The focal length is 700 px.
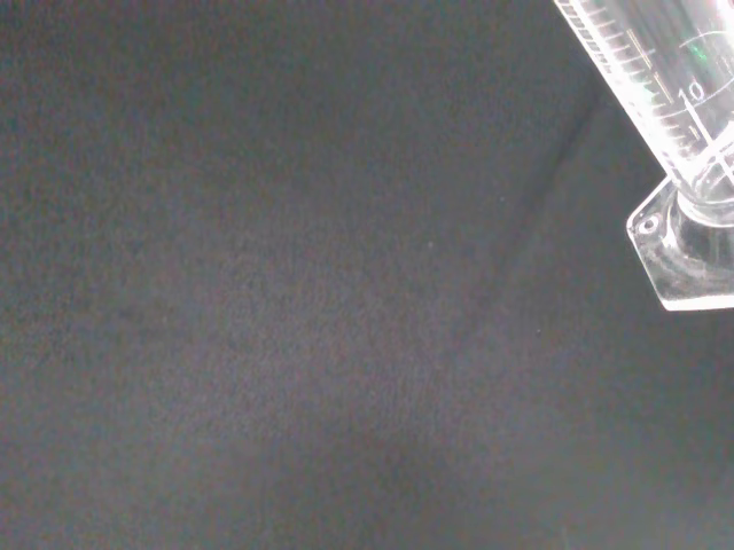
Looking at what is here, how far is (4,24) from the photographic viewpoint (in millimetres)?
234

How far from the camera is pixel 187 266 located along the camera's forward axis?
0.283 metres

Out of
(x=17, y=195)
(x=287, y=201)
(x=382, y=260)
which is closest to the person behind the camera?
(x=17, y=195)

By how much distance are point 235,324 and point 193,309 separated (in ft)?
0.063

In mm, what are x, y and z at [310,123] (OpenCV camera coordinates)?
(-24, -61, 279)

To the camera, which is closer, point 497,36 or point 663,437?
point 497,36

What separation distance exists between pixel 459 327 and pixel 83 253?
0.170 m

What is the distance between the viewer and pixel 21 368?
0.275 m

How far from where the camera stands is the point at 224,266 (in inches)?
11.33

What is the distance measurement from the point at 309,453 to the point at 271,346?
61 mm

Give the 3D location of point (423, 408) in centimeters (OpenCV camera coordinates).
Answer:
(2.6, 6.6, 34.7)

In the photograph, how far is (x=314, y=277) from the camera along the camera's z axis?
0.994 feet

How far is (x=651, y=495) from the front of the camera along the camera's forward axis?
42.7cm

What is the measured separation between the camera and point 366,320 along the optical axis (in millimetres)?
319

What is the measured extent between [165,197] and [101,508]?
14.2 centimetres

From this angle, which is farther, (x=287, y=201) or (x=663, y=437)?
(x=663, y=437)

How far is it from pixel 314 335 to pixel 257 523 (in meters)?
0.100

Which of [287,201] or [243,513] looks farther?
[243,513]

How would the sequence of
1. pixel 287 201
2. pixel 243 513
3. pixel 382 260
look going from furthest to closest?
pixel 243 513 → pixel 382 260 → pixel 287 201

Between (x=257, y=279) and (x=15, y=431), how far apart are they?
0.113 meters

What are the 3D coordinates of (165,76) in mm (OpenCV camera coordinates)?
(-74, -73, 256)

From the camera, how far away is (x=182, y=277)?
0.284 metres

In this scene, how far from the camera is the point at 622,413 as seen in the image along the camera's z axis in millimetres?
394
